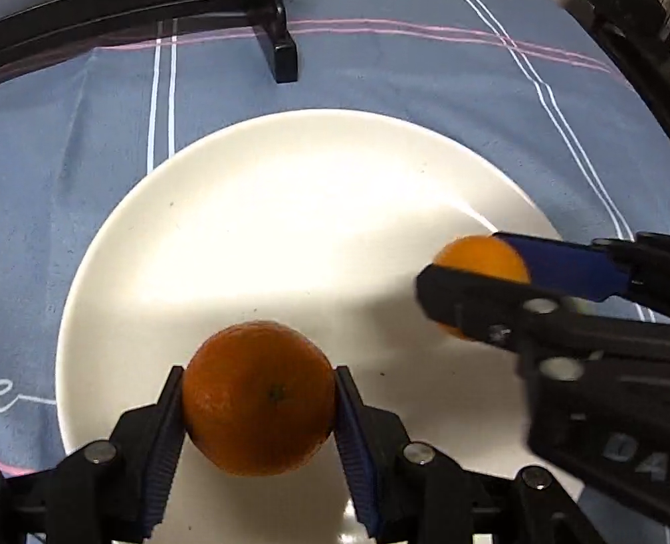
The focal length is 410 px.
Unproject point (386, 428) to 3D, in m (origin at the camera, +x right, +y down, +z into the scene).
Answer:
(0.013, 0.037, 0.091)

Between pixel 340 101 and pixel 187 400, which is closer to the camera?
pixel 187 400

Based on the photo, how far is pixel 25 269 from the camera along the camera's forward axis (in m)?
0.17

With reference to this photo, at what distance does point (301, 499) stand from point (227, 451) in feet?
0.26

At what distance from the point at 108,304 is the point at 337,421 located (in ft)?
0.37

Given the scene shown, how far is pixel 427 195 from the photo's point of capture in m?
0.22

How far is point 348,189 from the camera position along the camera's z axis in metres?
0.22

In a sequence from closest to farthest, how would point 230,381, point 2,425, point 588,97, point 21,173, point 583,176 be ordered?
point 230,381 < point 2,425 < point 21,173 < point 583,176 < point 588,97

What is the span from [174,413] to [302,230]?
5.08 inches

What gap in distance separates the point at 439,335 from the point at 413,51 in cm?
23.1

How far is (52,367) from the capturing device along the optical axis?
0.16m

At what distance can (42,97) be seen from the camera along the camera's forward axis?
0.23 m

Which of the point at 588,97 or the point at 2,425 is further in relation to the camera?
the point at 588,97

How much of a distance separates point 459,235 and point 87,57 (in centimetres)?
30.4

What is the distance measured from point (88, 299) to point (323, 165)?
136 millimetres

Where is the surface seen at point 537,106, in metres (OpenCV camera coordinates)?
(0.173, -0.133, 0.289)

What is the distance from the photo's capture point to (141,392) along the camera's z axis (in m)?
0.15

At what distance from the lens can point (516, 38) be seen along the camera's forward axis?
33.1 centimetres

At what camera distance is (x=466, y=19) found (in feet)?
1.08

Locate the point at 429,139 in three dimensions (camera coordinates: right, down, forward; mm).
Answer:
(54, -73, 216)

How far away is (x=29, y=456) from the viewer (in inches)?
5.17

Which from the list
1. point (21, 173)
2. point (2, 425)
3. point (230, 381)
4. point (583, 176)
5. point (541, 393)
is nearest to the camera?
point (541, 393)

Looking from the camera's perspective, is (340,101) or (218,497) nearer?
(218,497)
